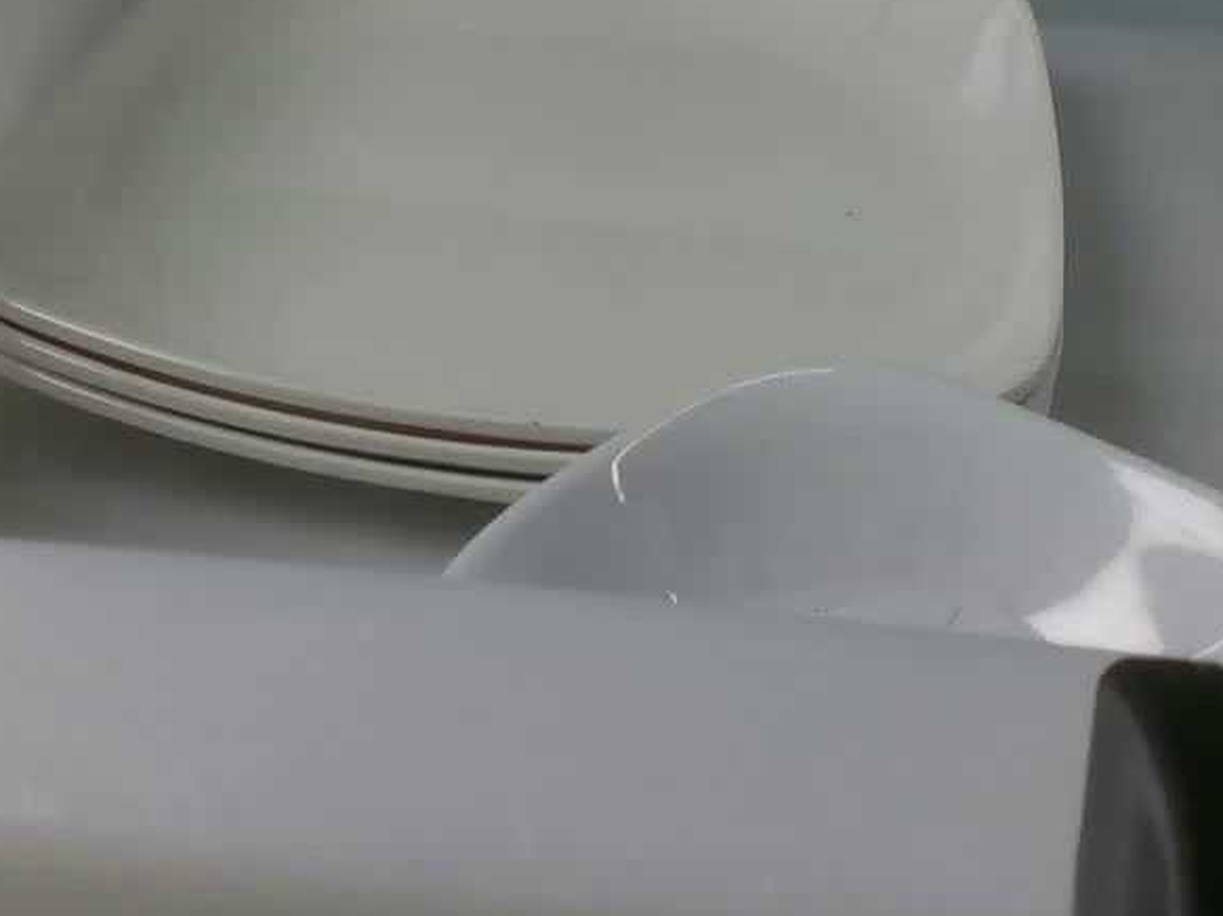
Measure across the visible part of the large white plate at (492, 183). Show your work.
Physical size ≈ 23.5 cm
Edge pixels: (22, 132), (1062, 231)
Size in pixels = √((1062 - 22)² + (231 - 132)²) = 1045 px
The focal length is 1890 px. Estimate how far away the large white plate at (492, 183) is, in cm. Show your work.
Depth = focal length × physical size / size in pixels = 1890 × 23.5 / 1045 = 42.5 cm
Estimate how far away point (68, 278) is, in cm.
39.9
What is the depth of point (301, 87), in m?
0.487
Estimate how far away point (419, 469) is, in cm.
35.7
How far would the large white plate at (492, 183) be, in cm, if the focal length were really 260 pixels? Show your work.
Depth = focal length × physical size / size in pixels = 260 × 23.5 / 1045 = 5.8 cm
